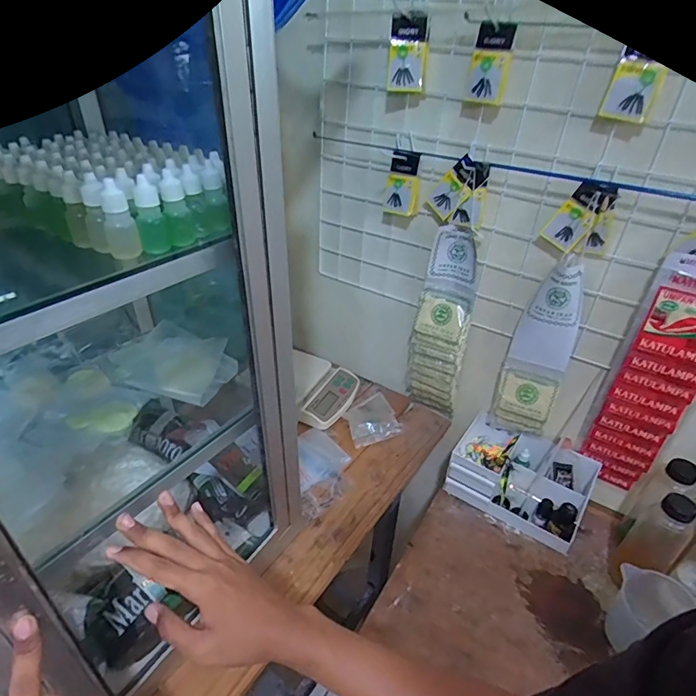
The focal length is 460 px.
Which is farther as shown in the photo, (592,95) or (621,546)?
(621,546)

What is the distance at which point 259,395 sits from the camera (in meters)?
0.492

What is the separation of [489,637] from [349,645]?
0.380 meters

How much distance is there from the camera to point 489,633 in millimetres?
669

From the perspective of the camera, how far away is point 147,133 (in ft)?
1.598

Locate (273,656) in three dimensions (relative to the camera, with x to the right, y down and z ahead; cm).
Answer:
(-6.1, 25.3, 37.7)

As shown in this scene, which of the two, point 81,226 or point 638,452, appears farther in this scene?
point 638,452

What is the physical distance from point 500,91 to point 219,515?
0.684m

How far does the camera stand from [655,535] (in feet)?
2.275

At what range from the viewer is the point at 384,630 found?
0.667 m

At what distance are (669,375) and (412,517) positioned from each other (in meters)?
0.676

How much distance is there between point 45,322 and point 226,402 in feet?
1.295

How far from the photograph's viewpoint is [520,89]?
626 millimetres

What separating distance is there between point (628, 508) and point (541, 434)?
191 millimetres

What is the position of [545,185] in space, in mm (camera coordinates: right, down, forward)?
(278, -229, 648)

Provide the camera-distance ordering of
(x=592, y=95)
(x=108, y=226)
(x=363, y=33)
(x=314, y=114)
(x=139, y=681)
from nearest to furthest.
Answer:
(x=108, y=226)
(x=139, y=681)
(x=592, y=95)
(x=363, y=33)
(x=314, y=114)

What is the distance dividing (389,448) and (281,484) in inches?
11.53

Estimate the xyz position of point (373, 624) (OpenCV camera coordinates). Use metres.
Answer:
(0.037, 0.404, 0.672)

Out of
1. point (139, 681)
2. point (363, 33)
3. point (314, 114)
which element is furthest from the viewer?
point (314, 114)

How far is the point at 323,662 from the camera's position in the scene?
377 millimetres

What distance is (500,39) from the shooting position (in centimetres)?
59.1

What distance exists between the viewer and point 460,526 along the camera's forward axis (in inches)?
31.71

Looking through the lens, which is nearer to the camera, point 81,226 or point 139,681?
point 81,226
